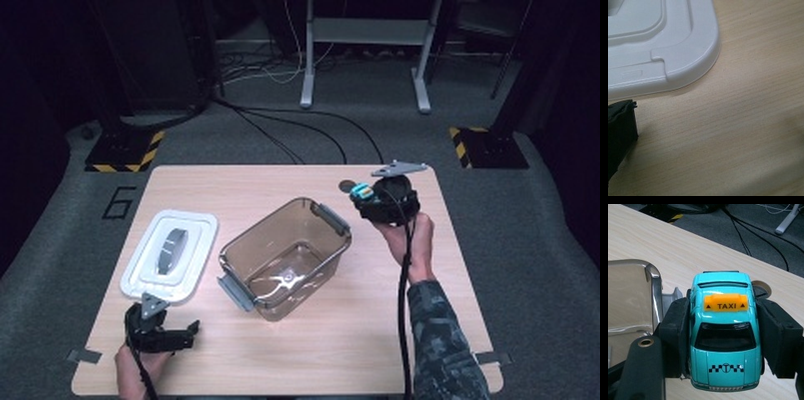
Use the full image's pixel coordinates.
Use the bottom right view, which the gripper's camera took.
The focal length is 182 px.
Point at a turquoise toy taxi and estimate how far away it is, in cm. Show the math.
Position in the image: (724, 333)
Edges: (690, 331), (758, 331)
Size in the image = 758 - 690 = 68 px
True size ~ 3.2 cm
Depth = focal length * true size / size in the image = 182 * 3.2 / 68 = 8.6 cm
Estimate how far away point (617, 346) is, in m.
0.287
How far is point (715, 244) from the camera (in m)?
0.453
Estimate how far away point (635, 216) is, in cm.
50.5
